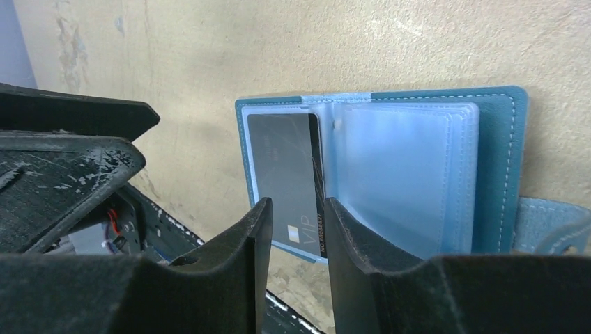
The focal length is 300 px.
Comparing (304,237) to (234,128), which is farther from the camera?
(234,128)

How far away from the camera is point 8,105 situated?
14.1 centimetres

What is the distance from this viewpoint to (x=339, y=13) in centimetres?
14.1

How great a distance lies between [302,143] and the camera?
165mm

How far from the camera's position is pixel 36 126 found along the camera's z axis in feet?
0.488

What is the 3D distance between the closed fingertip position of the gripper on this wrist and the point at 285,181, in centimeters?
3.4

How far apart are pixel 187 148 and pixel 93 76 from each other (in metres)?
0.184

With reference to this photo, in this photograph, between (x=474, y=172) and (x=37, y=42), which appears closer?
(x=474, y=172)

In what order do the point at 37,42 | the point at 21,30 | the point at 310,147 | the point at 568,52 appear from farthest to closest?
the point at 21,30 → the point at 37,42 → the point at 310,147 → the point at 568,52

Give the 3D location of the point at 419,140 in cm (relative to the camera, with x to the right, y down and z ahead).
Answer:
(4.9, -1.3, 12.4)

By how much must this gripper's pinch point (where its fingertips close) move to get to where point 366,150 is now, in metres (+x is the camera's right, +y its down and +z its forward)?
(0.032, -0.025, -0.006)

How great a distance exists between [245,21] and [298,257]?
15.5 cm

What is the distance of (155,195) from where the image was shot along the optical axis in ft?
1.080

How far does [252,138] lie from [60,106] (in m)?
0.099

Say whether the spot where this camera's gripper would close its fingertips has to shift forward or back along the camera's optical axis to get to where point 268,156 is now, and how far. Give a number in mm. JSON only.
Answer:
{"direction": "forward", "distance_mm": 34}

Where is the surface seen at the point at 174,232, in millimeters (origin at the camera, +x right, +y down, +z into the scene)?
(-134, 64, 320)

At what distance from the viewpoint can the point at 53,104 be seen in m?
0.147

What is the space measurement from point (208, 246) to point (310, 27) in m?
0.119

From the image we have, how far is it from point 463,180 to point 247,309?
0.302ft

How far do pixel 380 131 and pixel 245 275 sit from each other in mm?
90

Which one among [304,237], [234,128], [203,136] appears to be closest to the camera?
[304,237]

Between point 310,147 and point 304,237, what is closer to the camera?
point 310,147

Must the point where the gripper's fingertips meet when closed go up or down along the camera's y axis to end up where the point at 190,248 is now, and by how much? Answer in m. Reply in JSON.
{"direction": "down", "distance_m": 0.064}

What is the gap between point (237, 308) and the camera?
66 millimetres

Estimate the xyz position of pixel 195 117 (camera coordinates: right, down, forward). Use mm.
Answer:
(-83, -43, 238)

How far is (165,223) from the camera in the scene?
32.9 cm

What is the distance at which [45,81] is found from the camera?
0.462 meters
